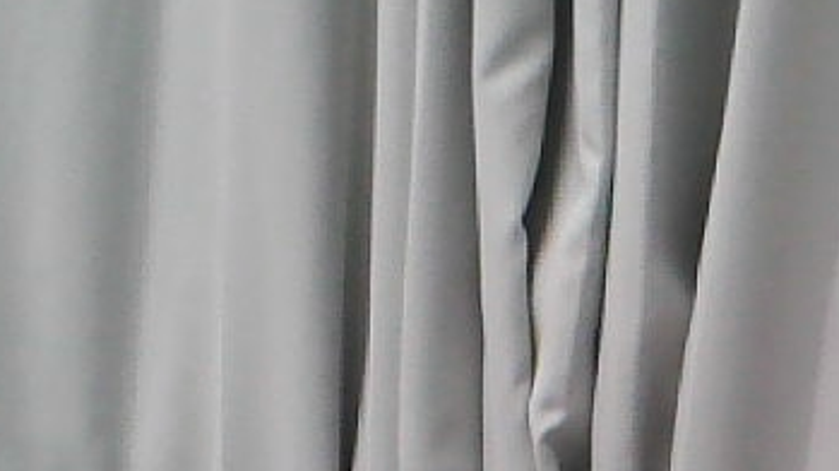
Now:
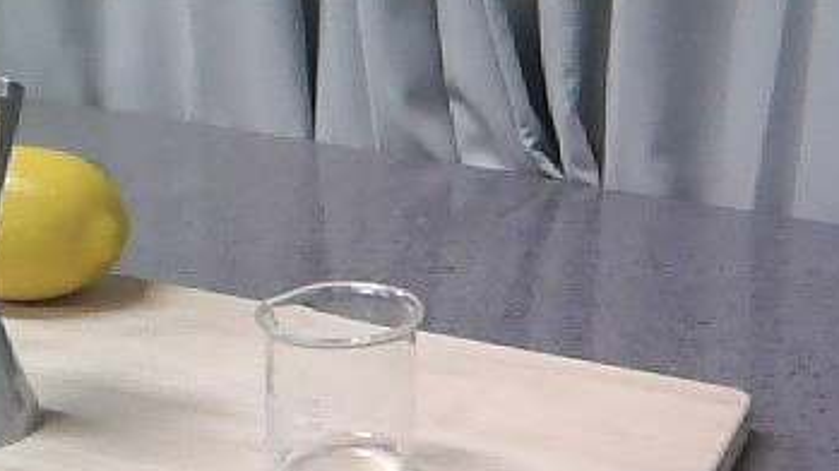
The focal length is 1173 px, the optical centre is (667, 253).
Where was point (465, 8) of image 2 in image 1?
[513, 450]
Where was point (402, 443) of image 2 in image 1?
out of view
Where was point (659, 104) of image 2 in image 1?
out of view
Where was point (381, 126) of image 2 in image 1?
out of view
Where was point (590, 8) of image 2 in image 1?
[648, 461]
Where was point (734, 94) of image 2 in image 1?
out of view
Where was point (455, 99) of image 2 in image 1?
out of view
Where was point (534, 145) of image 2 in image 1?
out of view
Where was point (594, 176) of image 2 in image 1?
out of view
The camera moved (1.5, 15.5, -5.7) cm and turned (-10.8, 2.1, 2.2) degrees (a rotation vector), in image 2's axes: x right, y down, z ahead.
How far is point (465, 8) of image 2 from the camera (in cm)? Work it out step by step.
In image 1: (513, 450)
Lens distortion: small
Without the rotation = (513, 450) rotated by (10.8, -2.1, -2.2) degrees = (475, 234)
Parallax in y = 234 - 8 = 226 px
Pixels from centre = 234 - 253 = -19 px
Depth = (focal length * move down - pixels from centre * move ahead) / parallax = (1173 * 15.5 - (-19) * (-5.7)) / 226 = (18181.5 - 108.3) / 226 = 18073.2 / 226 = 80.0 cm
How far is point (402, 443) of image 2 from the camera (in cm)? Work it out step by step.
In image 1: out of view, so can't triangulate
Depth ≈ 36.9 cm
